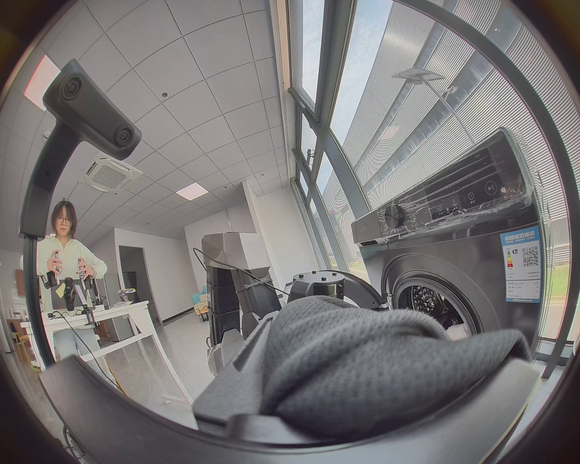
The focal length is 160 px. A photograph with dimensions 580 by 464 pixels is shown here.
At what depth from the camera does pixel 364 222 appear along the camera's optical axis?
520 millimetres

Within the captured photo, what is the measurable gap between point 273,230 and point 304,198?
1333 millimetres

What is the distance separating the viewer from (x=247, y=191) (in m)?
3.928

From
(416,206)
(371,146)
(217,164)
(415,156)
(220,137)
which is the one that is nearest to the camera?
(416,206)

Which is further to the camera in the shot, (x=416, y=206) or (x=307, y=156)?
(x=307, y=156)

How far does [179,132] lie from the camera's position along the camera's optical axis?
1.813 meters

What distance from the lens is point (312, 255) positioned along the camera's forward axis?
4644 mm

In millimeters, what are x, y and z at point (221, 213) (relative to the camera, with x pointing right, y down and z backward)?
(-2288, -612, -5055)

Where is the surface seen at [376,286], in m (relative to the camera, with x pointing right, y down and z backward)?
(0.347, 0.220, -0.560)

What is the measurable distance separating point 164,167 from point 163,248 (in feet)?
12.471

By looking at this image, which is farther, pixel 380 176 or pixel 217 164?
pixel 217 164

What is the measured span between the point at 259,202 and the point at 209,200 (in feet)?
5.054

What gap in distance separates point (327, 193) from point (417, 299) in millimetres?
2475

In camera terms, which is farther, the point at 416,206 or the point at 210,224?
the point at 210,224

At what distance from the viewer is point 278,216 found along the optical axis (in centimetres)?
484.8

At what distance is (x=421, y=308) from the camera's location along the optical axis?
42.9 cm

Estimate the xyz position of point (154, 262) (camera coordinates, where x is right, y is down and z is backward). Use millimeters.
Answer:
(-4514, 1045, -4220)

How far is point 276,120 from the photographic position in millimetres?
2378

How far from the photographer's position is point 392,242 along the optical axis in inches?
15.31

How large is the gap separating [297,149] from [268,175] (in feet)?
3.854

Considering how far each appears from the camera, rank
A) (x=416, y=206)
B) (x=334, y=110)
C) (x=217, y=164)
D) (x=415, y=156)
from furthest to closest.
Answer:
(x=217, y=164), (x=334, y=110), (x=415, y=156), (x=416, y=206)

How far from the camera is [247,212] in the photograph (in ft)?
16.507

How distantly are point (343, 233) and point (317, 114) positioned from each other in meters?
1.734
